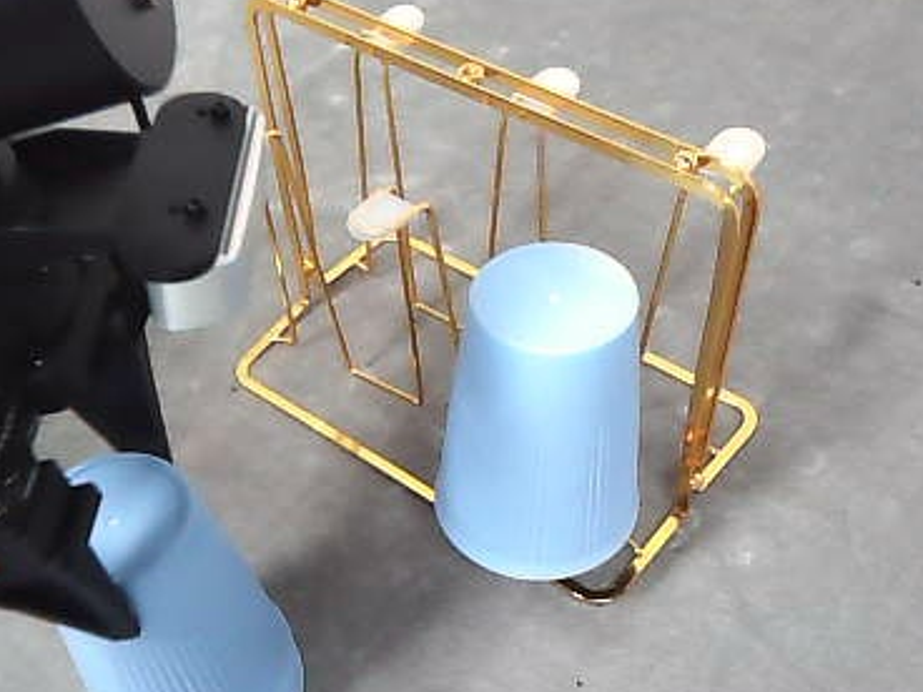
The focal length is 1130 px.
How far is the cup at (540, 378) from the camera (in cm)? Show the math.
True size ≈ 12.3 cm
Endpoints: (534, 580), (544, 244)
Size in pixels = sqrt((544 - 534)^2 + (580 - 244)^2) = 336 px
Distance = focal length * true size / size in pixels = 1130 * 12.3 / 336 = 41.4 cm
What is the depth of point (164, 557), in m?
0.36
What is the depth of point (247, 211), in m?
0.27
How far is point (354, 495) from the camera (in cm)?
52.1
